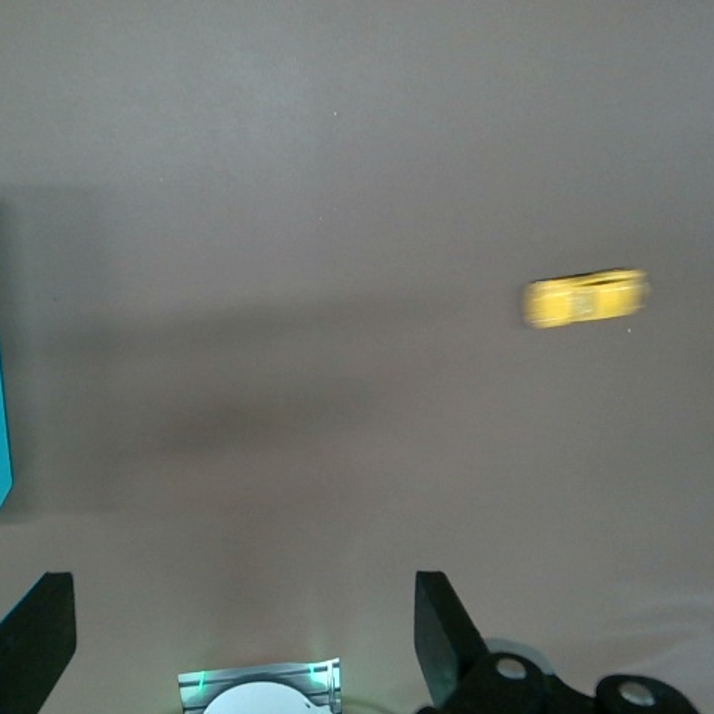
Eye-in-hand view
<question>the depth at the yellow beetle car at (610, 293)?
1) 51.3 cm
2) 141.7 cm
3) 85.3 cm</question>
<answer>1)</answer>
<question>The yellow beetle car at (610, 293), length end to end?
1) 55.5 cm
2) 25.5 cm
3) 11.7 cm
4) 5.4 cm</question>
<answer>3)</answer>
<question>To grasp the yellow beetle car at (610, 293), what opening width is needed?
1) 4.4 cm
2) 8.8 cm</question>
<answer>1)</answer>
